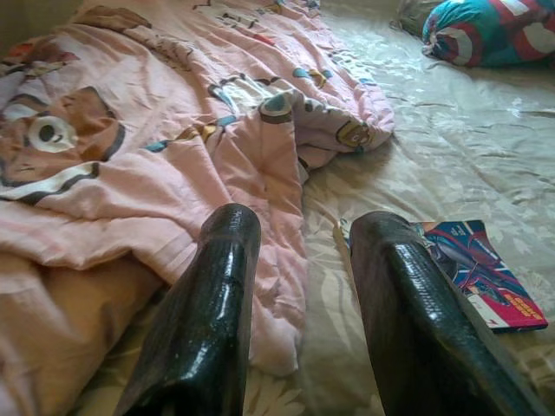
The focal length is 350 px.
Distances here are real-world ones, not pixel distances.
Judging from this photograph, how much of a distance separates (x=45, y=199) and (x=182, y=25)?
692mm

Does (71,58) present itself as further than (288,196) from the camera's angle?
Yes

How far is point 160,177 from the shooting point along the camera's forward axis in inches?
13.41

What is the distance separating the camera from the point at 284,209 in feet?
1.292

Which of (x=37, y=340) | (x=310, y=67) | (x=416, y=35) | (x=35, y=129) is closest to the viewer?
(x=37, y=340)

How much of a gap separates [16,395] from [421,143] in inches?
26.00

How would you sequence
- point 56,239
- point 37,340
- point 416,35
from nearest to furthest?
point 37,340 < point 56,239 < point 416,35

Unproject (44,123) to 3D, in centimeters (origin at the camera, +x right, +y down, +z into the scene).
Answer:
(-30.0, -10.7, 44.3)

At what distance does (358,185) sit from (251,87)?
0.933ft

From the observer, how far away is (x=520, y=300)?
1.268 feet

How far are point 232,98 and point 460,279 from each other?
44.0 cm

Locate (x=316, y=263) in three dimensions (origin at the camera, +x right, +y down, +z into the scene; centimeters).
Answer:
(4.0, 6.1, 38.1)

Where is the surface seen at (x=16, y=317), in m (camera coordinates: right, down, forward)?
(-0.177, 0.074, 0.233)

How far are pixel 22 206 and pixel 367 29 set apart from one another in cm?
124.1

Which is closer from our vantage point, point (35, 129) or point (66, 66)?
point (35, 129)

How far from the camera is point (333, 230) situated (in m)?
0.424

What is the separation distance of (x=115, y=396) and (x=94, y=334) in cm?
6.2

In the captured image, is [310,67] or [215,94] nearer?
[215,94]

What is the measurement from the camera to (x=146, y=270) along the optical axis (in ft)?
0.933

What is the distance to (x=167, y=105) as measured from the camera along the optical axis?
53.3 cm

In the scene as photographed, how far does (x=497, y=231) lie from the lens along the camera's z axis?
0.491 meters

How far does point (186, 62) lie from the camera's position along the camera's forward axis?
2.101ft

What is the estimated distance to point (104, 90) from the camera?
0.518 metres
